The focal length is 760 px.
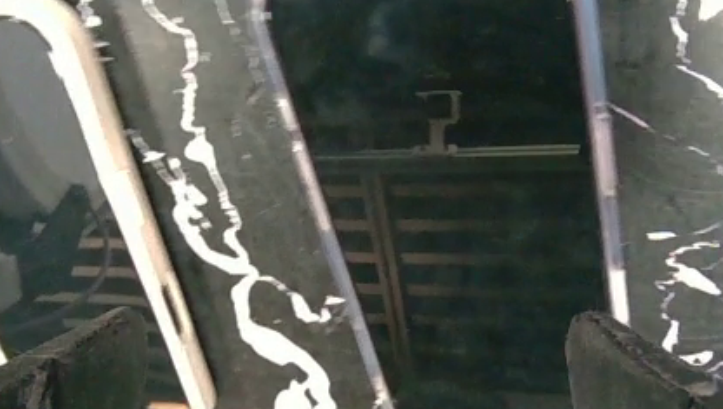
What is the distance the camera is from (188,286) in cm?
24.0

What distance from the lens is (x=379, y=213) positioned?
19.8 cm

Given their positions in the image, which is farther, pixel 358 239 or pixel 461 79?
pixel 358 239

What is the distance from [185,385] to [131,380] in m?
0.11

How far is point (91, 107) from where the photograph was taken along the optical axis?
0.20 metres

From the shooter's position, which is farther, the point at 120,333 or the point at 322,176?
the point at 322,176

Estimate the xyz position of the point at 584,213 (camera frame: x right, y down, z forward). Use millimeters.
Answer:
(55, 2, 182)

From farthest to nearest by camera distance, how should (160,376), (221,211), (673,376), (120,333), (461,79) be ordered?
(160,376)
(221,211)
(461,79)
(120,333)
(673,376)

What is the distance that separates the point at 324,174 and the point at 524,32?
0.06 metres

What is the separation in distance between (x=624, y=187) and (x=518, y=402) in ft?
0.25

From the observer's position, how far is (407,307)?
212 millimetres

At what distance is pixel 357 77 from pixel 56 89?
8.3 cm

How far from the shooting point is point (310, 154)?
0.640 ft

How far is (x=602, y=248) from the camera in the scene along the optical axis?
0.612ft

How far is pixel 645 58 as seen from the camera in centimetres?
16.8

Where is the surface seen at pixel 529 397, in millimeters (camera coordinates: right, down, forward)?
(50, 57, 220)

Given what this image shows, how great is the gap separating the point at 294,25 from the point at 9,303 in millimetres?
146

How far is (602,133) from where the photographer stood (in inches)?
6.76

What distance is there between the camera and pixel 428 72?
0.573 ft

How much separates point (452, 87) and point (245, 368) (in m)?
0.13

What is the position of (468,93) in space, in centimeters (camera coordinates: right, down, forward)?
(2.5, -2.6, 17.4)

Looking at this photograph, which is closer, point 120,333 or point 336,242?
point 120,333

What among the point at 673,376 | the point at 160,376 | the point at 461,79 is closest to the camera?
the point at 673,376
